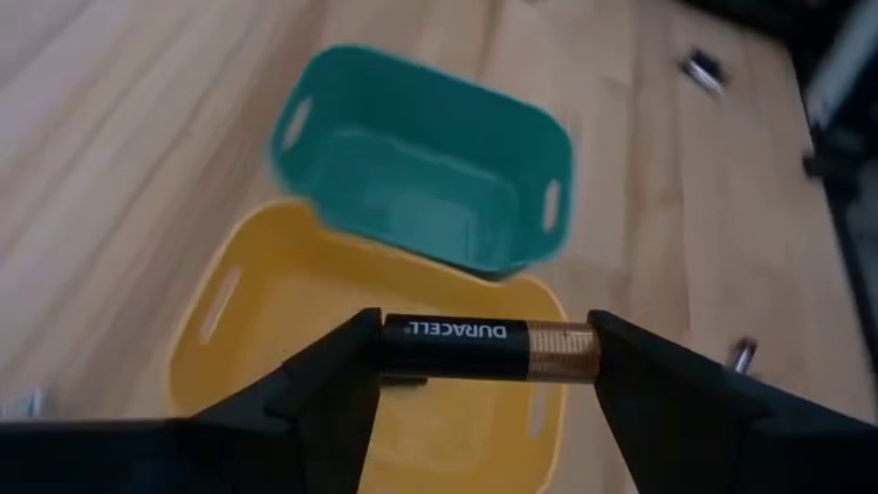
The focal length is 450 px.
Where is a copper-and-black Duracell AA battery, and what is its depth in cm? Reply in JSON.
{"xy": [434, 345], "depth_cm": 9.5}
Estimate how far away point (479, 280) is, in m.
0.22
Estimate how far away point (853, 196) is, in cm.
39.3
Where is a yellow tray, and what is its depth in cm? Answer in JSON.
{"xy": [464, 434], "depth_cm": 22.3}
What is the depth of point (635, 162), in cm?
34.7
